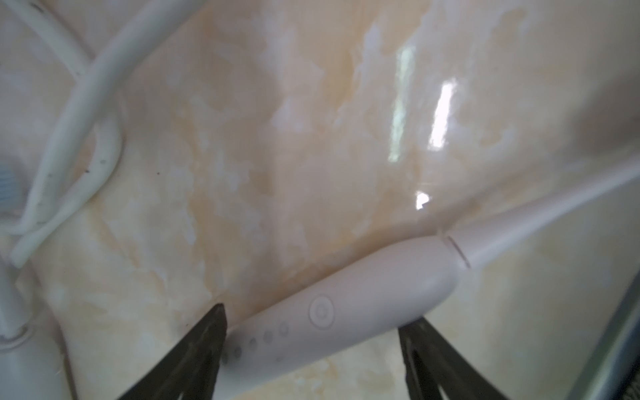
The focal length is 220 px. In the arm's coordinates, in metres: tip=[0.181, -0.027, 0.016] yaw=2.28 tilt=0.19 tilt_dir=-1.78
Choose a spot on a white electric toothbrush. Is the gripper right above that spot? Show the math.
White electric toothbrush: pixel (346, 305)
Spot straight below the gripper: (314, 319)
Gap right in the image ~ 0.013 m
Gap up in the image ~ 0.021 m
Image right, in the arm's axes = (cos(yaw), sin(yaw)) = (cos(2.28), sin(2.28)) = (-0.651, 0.759)
Image up, in the arm's axes = (-sin(yaw), cos(yaw)) = (-0.759, -0.651)
Move = gap right * image right + gap up * image up = 0.013 * (-0.651, 0.759) + 0.021 * (-0.759, -0.651) = (-0.024, -0.004) m
New position = tip + move = (0.181, -0.027) + (-0.024, -0.004) = (0.157, -0.031) m
Length of the move = sqrt((-0.024)**2 + (-0.004)**2) = 0.024 m
Lined up (within 0.02 m)? 0.024 >= 0.02, so no
